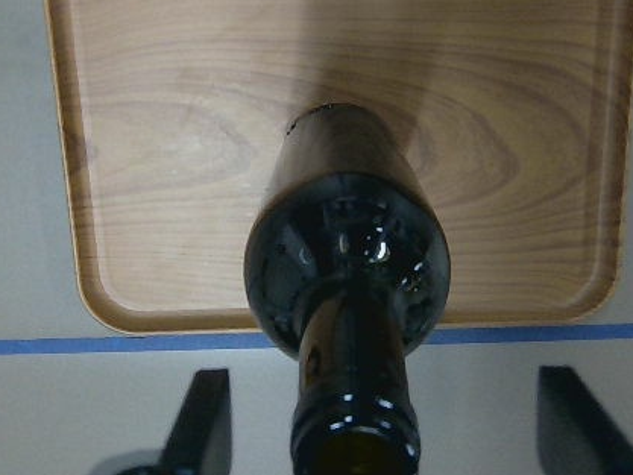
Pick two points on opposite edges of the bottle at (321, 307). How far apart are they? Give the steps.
Actual span ≈ 6.4 cm
Endpoints: (251, 307), (442, 307)
Span in pixels = 442 - 251 = 191 px
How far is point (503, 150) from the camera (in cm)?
39.4
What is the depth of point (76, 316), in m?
0.417
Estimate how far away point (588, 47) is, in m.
0.380
